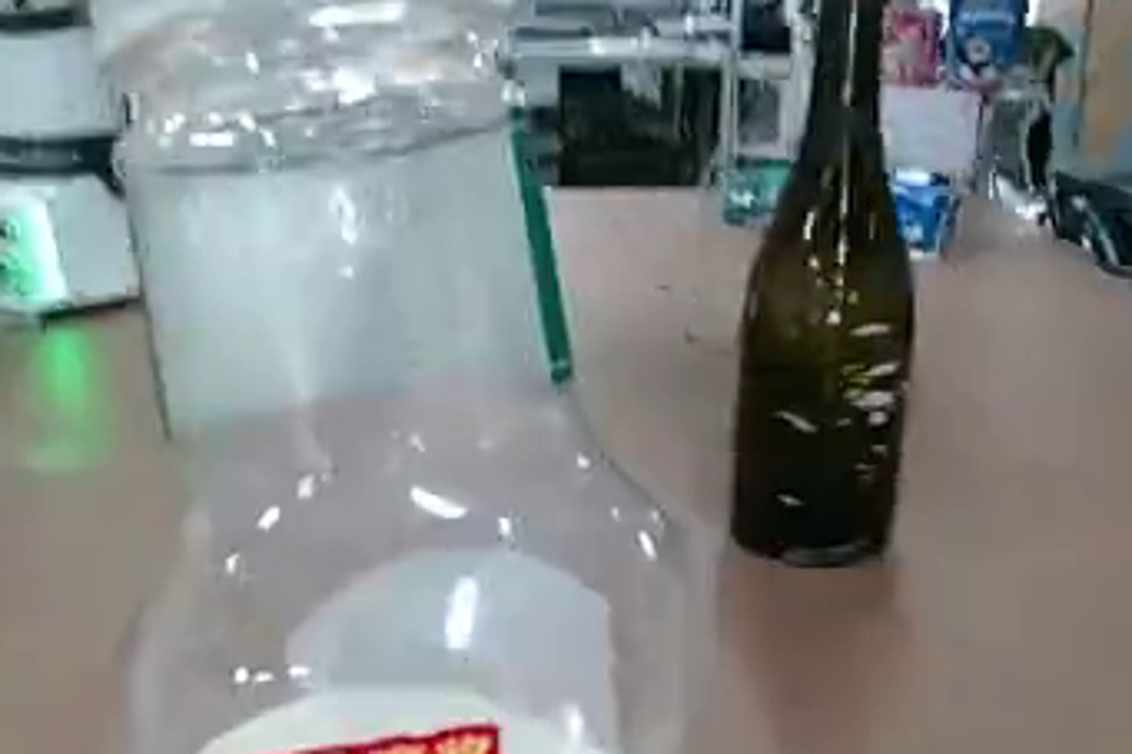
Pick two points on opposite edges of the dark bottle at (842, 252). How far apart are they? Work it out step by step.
Real span ≈ 7.0 cm
Endpoints: (763, 244), (909, 259)
Span in pixels = √((909 − 763)² + (259 − 244)²) = 147 px
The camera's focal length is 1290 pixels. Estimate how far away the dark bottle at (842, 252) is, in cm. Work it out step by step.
Depth = focal length × real span ÷ span in pixels = 1290 × 7.0 ÷ 147 = 61.4 cm
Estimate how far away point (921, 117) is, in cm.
138.9
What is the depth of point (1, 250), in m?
1.075
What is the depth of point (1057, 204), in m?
1.516
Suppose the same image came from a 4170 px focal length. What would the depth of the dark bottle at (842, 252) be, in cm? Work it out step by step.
Depth = focal length × real span ÷ span in pixels = 4170 × 7.0 ÷ 147 = 198.6 cm
